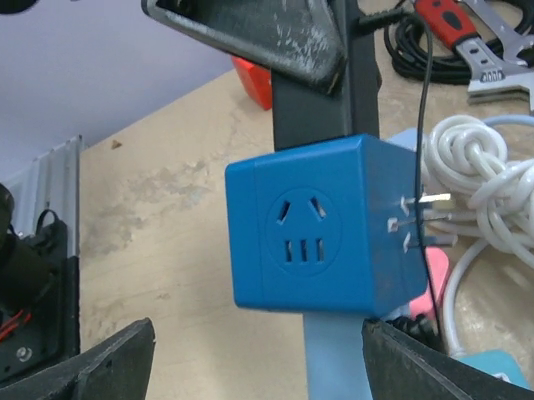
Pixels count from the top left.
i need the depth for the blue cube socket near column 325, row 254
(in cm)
about 14.3 cm
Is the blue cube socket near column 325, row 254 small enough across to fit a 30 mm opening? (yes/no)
no
